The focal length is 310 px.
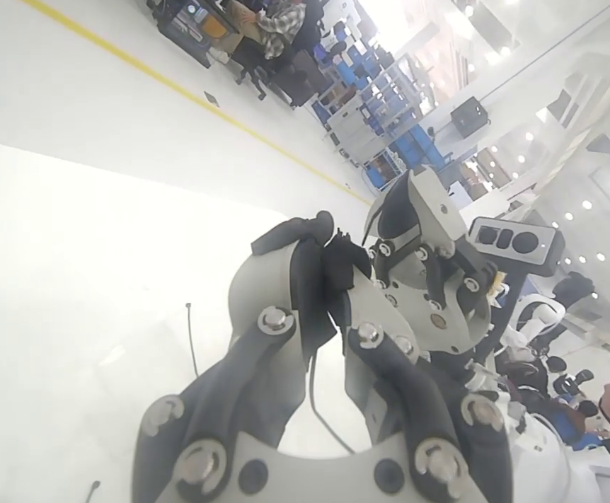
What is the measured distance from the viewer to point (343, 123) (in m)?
5.704

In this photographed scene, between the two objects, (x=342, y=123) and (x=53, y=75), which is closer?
(x=53, y=75)

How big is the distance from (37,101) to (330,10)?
3.912 metres

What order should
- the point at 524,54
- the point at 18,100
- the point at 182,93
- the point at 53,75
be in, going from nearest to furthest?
the point at 18,100, the point at 53,75, the point at 182,93, the point at 524,54

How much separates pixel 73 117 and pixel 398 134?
17.483 feet

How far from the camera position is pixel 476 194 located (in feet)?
21.625

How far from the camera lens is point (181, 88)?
2263mm

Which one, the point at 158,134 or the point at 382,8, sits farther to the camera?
the point at 382,8

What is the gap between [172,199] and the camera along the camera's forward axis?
53.1 centimetres

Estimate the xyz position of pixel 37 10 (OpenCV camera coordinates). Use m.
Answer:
(-1.235, -1.123, 1.579)

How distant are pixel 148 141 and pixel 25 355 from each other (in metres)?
1.657

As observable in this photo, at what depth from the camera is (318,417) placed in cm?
49.3

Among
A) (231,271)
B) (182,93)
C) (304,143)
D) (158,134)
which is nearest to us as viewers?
(231,271)

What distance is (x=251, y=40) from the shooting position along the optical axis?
3.138 metres

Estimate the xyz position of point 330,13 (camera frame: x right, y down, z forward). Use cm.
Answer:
(34.8, -305.2, 403.1)

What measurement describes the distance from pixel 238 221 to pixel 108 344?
358mm

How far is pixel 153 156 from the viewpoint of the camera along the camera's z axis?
5.474 ft

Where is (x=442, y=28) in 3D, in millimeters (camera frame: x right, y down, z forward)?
(2798, -4481, 6123)

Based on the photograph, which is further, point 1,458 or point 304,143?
point 304,143

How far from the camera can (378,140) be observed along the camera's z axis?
5.723 m

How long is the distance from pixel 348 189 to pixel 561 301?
120.84 inches

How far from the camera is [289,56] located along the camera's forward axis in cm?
390.5

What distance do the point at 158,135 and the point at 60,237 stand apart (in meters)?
1.645
